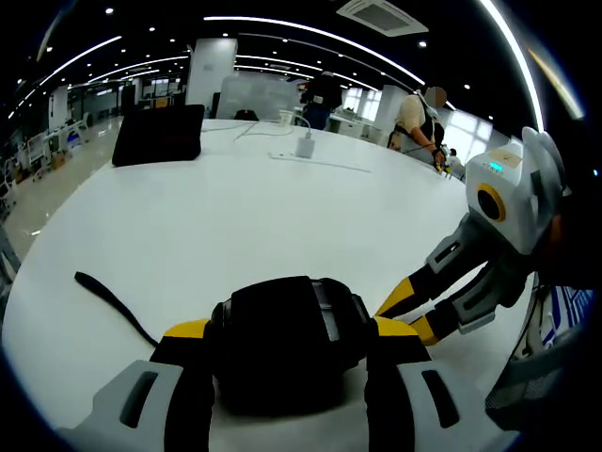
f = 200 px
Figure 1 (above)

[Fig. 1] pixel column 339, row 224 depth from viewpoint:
28.9cm
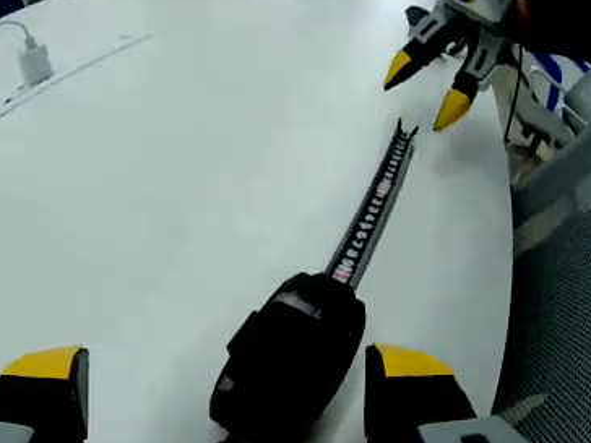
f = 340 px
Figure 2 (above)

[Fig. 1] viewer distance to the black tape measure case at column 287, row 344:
7.0cm
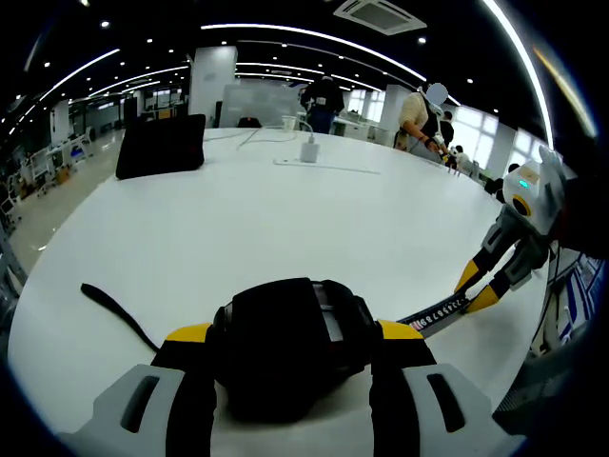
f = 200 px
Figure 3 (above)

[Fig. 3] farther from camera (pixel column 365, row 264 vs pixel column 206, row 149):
Pixel column 206, row 149
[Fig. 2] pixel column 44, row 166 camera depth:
26.0cm
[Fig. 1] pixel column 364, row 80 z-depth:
458.5cm
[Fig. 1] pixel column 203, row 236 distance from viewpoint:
21.1cm
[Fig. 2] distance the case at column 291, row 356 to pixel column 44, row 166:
29.2cm
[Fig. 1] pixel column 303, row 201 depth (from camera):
32.3cm
